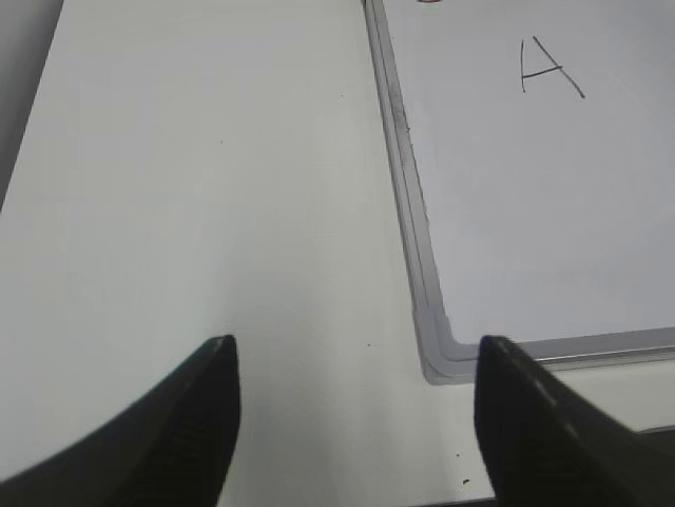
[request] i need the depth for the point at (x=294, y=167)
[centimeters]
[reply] 44.4 centimeters
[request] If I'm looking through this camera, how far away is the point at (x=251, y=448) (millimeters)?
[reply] 327 millimeters
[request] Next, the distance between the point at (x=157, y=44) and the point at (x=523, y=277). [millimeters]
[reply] 435 millimeters
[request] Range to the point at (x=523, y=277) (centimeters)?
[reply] 36.7 centimeters
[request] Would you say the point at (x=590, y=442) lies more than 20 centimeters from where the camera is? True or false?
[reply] false
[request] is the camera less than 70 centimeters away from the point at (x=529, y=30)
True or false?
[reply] true
